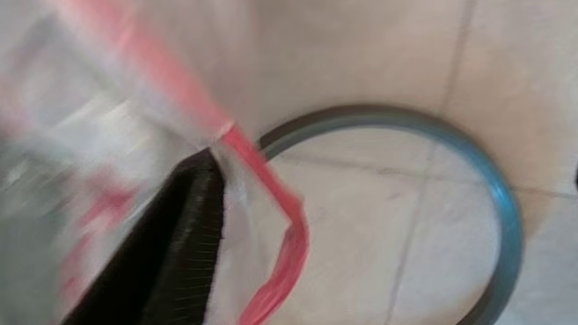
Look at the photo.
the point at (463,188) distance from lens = 438 mm
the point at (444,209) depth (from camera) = 445 mm
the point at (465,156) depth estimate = 415 mm
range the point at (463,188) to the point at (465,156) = 34 mm
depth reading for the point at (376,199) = 442 mm
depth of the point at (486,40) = 392 mm
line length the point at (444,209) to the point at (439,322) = 115 mm
